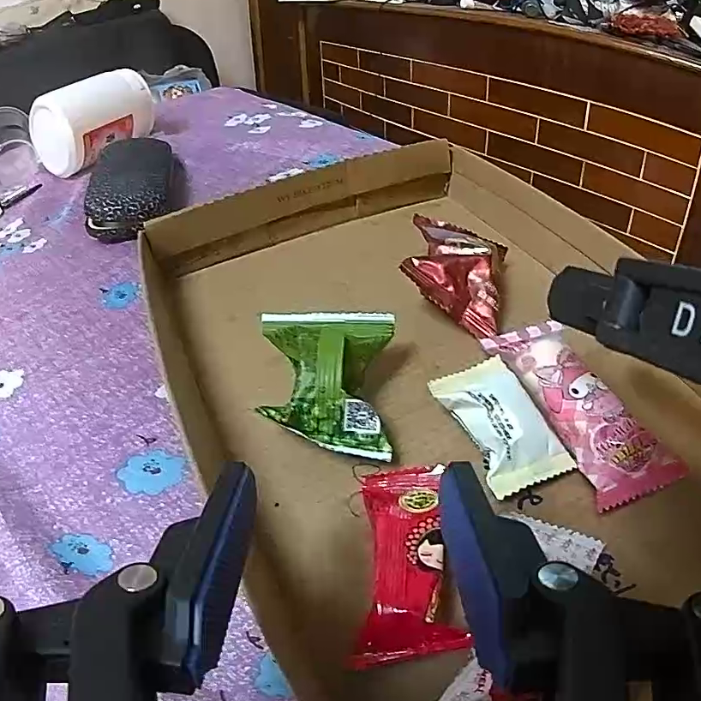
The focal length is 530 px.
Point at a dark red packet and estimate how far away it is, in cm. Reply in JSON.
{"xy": [458, 274], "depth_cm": 23.5}
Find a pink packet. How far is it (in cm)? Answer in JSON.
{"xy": [595, 416], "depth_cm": 17.3}
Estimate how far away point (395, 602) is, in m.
0.138
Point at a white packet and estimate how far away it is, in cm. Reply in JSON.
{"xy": [501, 425], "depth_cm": 17.7}
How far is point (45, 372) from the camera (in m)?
0.238
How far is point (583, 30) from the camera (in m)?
0.684
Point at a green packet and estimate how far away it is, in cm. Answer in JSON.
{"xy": [330, 379], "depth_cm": 18.3}
